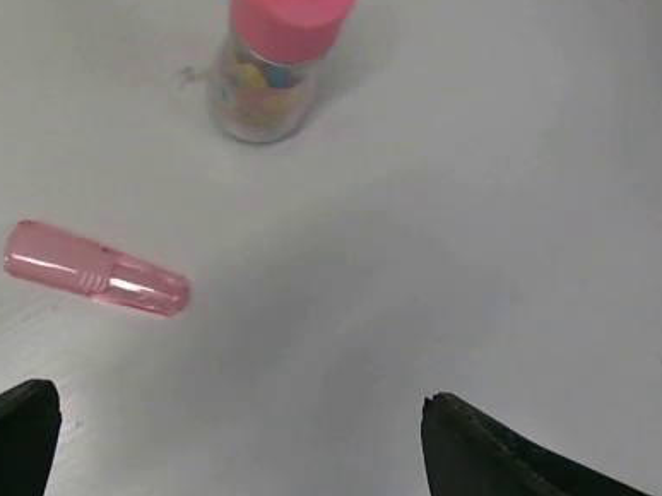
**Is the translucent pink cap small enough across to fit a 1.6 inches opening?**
yes

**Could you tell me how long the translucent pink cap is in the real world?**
I'd put the translucent pink cap at 3.4 inches.

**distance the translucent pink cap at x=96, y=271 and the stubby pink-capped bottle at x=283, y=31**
That's roughly 5.6 inches.

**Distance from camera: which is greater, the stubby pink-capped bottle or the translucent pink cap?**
The farther one is the translucent pink cap.

